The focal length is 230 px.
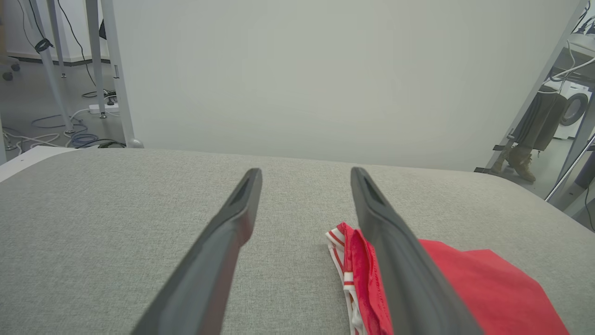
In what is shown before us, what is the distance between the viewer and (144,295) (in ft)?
0.651

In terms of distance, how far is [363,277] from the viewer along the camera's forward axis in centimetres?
21.1

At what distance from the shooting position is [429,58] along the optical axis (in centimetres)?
61.1

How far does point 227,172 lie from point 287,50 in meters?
0.377

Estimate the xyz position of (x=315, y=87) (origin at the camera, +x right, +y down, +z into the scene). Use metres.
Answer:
(0.051, -0.202, 0.635)

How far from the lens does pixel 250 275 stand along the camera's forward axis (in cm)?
23.0

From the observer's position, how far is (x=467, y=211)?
39.3 centimetres

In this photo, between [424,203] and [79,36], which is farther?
[79,36]

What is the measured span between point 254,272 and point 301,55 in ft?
1.747

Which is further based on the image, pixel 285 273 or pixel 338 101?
pixel 338 101

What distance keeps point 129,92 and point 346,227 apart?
0.686 m

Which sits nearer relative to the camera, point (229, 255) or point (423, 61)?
point (229, 255)

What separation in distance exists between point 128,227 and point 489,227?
522 mm

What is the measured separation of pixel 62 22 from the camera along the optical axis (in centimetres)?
196.4

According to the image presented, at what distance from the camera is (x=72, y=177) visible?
1.067ft

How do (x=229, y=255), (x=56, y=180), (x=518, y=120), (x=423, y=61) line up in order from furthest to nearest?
(x=518, y=120) > (x=423, y=61) > (x=56, y=180) > (x=229, y=255)

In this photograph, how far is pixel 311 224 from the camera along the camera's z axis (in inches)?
11.90

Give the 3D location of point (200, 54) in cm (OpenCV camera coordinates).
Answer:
(-25.0, -27.0, 57.9)

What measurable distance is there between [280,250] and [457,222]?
29.2 centimetres

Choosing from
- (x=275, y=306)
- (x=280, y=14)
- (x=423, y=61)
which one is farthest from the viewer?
(x=423, y=61)

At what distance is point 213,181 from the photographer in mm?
358

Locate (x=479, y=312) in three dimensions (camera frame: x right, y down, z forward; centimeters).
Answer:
(16.2, 13.6, 19.1)

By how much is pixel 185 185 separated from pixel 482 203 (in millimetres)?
538
